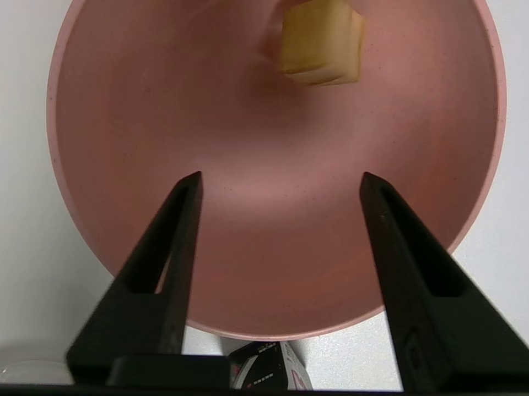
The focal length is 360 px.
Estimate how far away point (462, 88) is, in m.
0.13
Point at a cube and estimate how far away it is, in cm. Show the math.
Pixel: (320, 42)
Opposite edges: (280, 42), (362, 42)
Size in the image = 362 - 280 = 82 px
Actual size: about 3.2 cm
Depth = focal length * actual size / size in the image = 360 * 3.2 / 82 = 14.0 cm
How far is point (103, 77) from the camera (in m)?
0.13
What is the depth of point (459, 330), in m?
0.07
